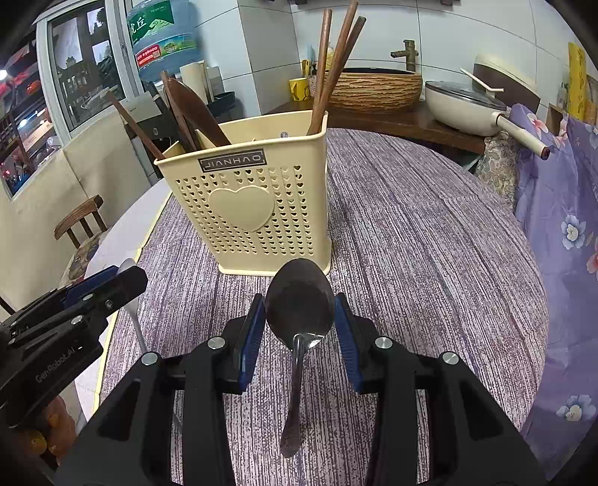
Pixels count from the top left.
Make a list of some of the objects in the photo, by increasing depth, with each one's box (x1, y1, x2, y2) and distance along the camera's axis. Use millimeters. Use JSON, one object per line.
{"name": "brown wooden spatula", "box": [164, 78, 231, 147], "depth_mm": 119}
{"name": "wooden chopsticks", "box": [106, 90, 165, 160], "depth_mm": 149}
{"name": "cream plastic utensil holder", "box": [154, 110, 331, 276], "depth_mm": 178}
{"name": "wooden chopsticks", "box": [160, 71, 200, 151], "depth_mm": 188}
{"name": "paper towel roll", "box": [180, 62, 209, 104], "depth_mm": 537}
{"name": "brown basin", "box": [330, 68, 423, 113], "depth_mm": 555}
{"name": "yellow cup", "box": [289, 77, 311, 101], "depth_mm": 866}

